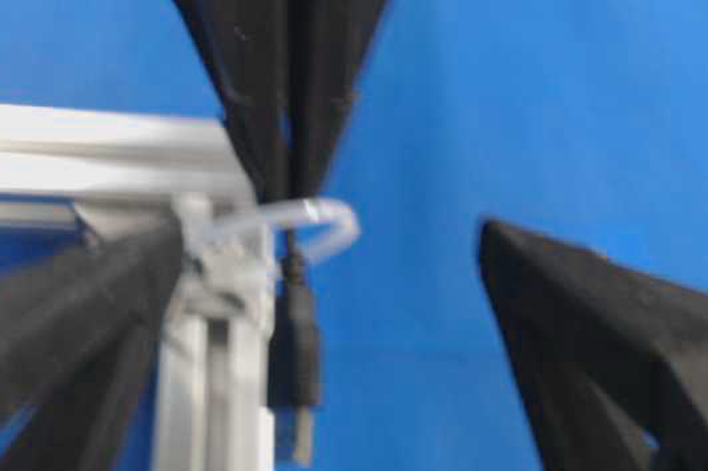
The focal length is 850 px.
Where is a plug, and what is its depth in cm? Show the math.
Position in the image: (296, 339)
Endpoints: (294, 246), (294, 458)
Size in the image = 458 - 246 = 212 px
True size ~ 4.8 cm
Depth = focal length * true size / size in the image = 850 * 4.8 / 212 = 19.2 cm
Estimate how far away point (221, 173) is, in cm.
25.7
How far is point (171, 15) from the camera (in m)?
0.328
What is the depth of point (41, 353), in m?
0.095
